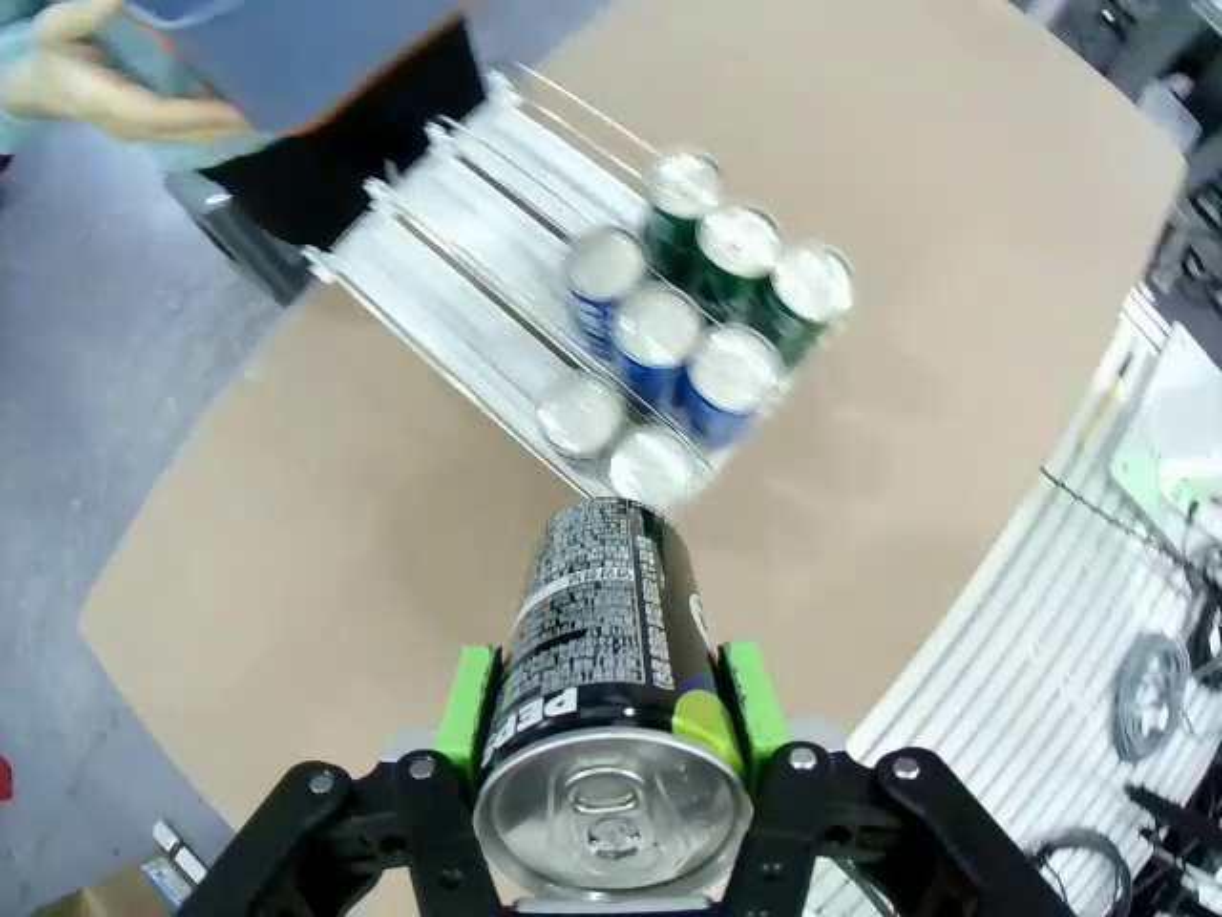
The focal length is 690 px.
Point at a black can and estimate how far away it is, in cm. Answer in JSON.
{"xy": [613, 793], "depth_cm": 10.4}
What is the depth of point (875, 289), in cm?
53.9
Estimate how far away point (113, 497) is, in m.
1.455
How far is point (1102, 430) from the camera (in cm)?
64.9
